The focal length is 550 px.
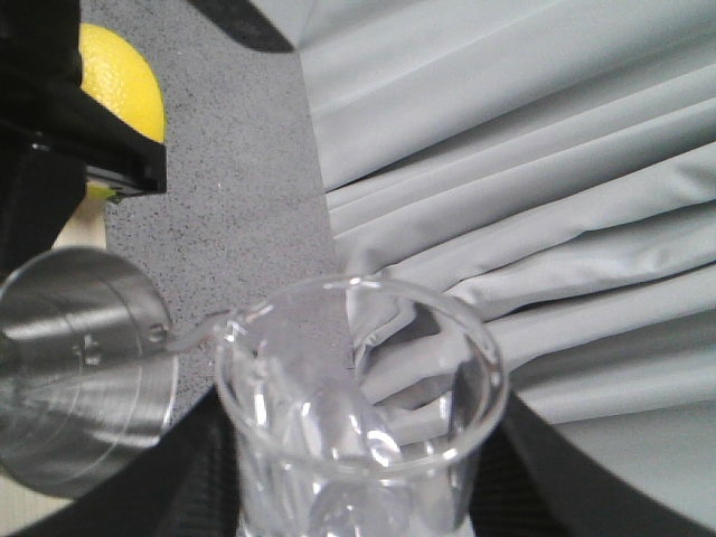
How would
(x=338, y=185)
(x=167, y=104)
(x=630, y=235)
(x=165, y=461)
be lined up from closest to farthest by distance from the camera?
(x=165, y=461)
(x=167, y=104)
(x=630, y=235)
(x=338, y=185)

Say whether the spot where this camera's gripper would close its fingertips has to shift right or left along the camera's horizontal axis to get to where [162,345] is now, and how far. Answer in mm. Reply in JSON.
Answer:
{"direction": "left", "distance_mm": 45}

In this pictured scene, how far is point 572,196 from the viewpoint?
516 millimetres

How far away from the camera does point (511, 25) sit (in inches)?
22.64

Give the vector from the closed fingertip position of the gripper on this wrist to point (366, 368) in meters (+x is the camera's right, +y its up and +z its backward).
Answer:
(0.000, 0.006, -0.009)

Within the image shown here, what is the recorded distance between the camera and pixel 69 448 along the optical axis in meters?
0.104

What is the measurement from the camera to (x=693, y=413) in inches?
19.21

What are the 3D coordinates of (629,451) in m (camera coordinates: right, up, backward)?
(0.244, -0.178, -0.505)

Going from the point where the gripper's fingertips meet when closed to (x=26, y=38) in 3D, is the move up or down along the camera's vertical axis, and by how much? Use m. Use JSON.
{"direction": "up", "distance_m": 0.081}

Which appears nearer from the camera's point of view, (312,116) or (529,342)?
(529,342)

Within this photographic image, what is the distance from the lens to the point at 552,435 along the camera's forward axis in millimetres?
85

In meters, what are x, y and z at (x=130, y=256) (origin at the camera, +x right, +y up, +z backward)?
(-0.144, 0.000, -0.343)

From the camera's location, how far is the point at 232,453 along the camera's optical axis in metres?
0.095

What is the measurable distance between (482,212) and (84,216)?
14.87 inches

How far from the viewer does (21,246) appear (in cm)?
13.5

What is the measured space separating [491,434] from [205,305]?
0.329 metres

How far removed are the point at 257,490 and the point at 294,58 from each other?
647 mm

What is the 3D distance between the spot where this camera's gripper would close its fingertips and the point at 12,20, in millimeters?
112

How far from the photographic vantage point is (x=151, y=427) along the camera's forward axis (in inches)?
4.63

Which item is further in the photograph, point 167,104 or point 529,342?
point 529,342

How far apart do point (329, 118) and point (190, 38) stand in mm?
215

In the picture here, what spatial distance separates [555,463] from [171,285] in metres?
0.330

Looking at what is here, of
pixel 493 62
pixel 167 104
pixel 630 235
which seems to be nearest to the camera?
pixel 167 104

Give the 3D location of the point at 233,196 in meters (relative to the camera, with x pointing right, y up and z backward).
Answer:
(-0.109, 0.051, -0.464)

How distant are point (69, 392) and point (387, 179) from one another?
0.534 metres

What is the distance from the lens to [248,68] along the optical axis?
21.88 inches

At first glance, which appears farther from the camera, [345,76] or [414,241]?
[345,76]
